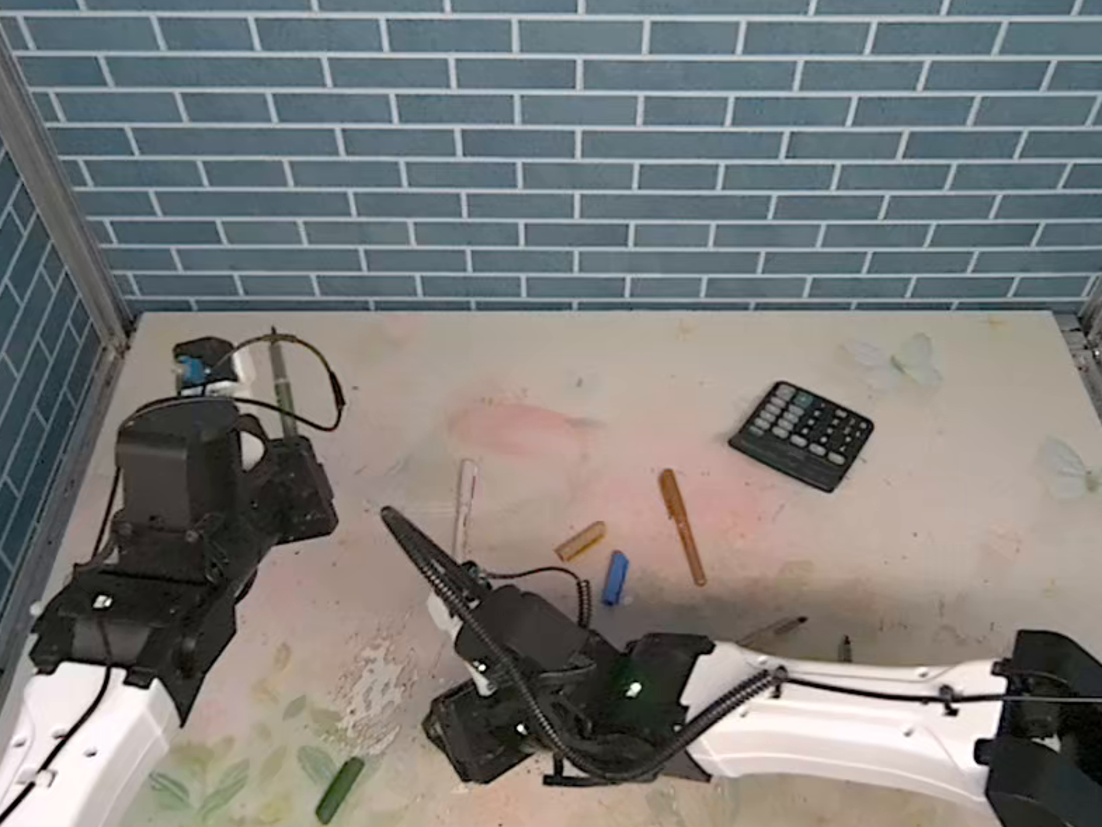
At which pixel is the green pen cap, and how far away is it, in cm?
(330, 798), 87.1 cm
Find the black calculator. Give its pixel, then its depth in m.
(812, 437), 1.100 m
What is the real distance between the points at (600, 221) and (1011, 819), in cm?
82.4
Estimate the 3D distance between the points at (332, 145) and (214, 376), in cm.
50.6
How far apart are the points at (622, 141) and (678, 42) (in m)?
0.12
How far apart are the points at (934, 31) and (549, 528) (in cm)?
61.4
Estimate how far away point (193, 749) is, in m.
0.91
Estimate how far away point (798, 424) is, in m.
1.12
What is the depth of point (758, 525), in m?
1.06
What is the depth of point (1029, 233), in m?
1.19
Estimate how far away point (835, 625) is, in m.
0.99
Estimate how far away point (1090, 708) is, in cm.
48.8
